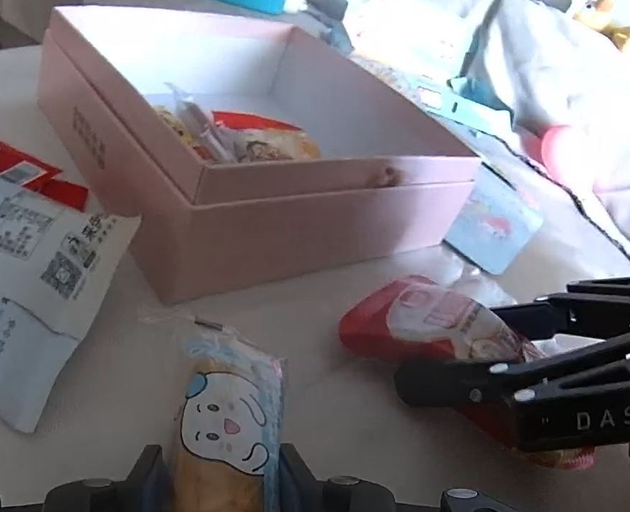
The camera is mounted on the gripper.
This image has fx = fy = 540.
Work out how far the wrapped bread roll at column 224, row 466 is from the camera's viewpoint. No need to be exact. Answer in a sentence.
Relative to the camera, the wrapped bread roll at column 224, row 466 sits at a depth of 12 centimeters.
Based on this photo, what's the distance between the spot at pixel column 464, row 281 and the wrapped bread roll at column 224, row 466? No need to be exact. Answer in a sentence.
Between the spot at pixel column 464, row 281 and the wrapped bread roll at column 224, row 466, the distance is 23 centimeters.
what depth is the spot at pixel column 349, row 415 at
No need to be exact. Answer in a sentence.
The spot at pixel column 349, row 415 sits 21 centimeters from the camera.
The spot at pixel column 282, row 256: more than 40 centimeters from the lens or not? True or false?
false
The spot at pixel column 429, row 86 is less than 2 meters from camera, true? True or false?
true
